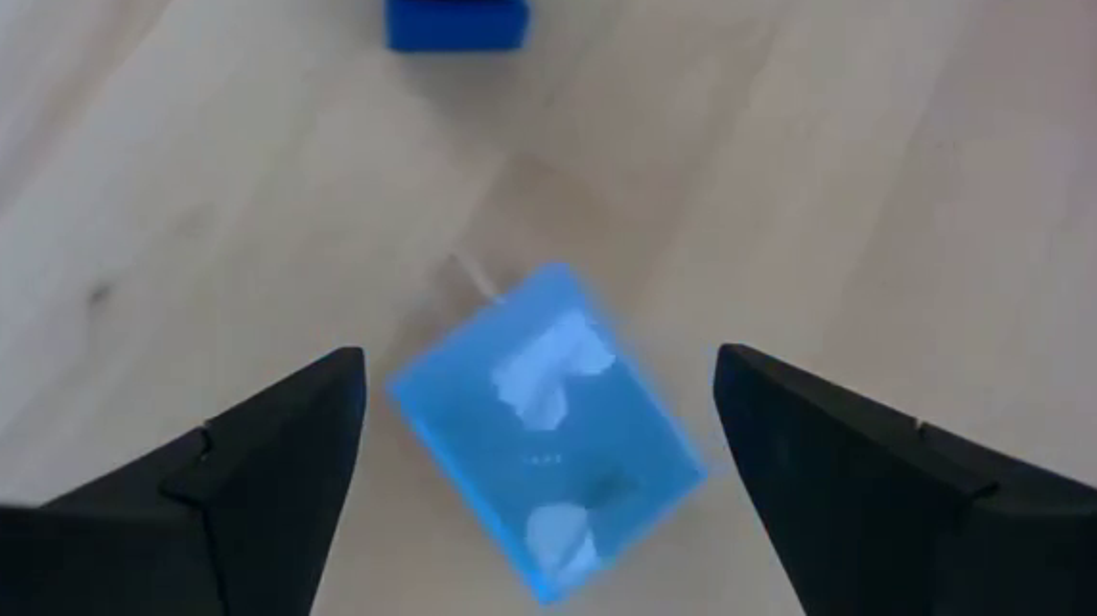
<question>Tell me the width of the light-blue plug block near (541, 423) in the real world.</question>
<answer>It's about 4.3cm across.</answer>
<question>At what distance from the camera does the light-blue plug block near (541, 423) appear?</question>
<answer>12.4cm from the camera.</answer>
